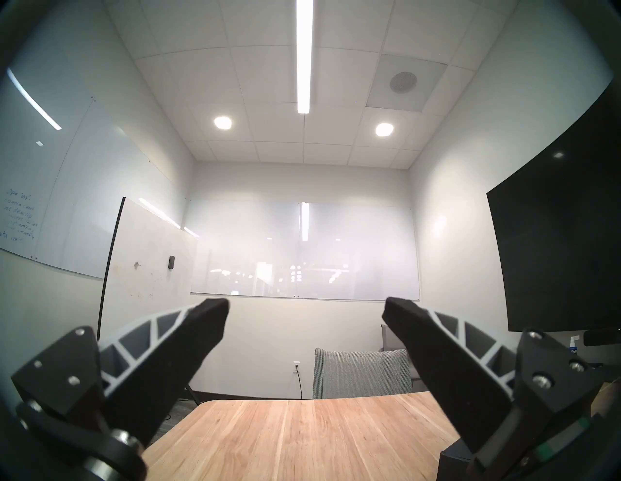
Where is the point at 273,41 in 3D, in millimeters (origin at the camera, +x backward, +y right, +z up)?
(-1653, -274, 1555)

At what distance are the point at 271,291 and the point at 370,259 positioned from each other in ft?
4.155

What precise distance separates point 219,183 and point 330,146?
5.172ft

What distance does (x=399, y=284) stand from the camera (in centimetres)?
280.2

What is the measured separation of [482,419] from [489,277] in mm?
2109

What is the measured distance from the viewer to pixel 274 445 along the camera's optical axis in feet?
1.749

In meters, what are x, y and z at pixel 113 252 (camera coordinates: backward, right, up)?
(-1.477, -1.359, -0.093)

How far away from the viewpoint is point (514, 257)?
4.236 ft

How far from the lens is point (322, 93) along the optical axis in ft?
6.999

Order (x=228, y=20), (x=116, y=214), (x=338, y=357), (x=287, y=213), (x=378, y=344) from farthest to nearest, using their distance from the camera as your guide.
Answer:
(x=287, y=213) > (x=378, y=344) > (x=116, y=214) > (x=228, y=20) > (x=338, y=357)

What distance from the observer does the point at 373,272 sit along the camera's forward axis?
2.851m

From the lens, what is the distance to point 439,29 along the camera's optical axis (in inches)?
55.84

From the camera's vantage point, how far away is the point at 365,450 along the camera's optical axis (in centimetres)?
51.1

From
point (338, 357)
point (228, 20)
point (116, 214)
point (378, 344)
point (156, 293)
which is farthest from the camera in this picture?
point (378, 344)

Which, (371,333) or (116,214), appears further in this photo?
(371,333)

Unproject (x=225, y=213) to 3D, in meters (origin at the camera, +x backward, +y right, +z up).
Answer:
(-3.064, -1.094, 0.340)

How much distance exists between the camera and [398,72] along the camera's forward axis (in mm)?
1854

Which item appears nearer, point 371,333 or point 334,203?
point 371,333

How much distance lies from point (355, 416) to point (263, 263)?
7.483ft

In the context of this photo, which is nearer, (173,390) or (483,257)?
(173,390)

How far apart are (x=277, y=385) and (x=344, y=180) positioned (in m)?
2.676

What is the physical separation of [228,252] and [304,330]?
1316 millimetres

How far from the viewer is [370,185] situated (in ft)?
10.547
